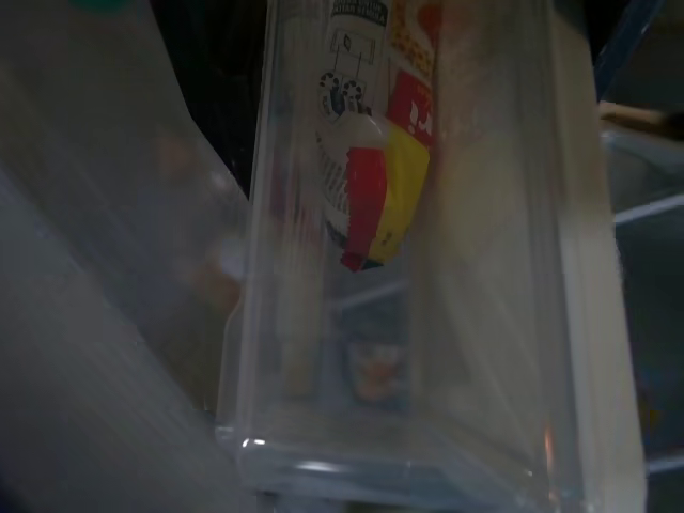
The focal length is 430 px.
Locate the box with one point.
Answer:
[428, 353]

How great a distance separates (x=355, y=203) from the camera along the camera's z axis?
64 millimetres

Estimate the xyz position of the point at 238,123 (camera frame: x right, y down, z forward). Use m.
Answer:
(-0.017, -0.023, 0.068)

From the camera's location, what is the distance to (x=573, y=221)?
0.183 feet

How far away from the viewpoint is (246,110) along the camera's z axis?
0.067m

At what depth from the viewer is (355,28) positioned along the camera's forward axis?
65 mm

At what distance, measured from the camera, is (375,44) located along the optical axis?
0.066 meters

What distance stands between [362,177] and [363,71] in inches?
0.67

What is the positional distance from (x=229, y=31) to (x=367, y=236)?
0.036m

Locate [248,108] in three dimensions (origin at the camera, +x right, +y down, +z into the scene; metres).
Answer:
(-0.015, -0.025, 0.067)

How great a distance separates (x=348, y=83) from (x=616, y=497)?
64mm

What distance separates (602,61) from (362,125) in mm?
39

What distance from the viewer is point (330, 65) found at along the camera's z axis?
6.4 cm

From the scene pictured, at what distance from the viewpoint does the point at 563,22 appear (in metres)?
0.062

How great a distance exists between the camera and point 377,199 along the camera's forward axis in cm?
6.4
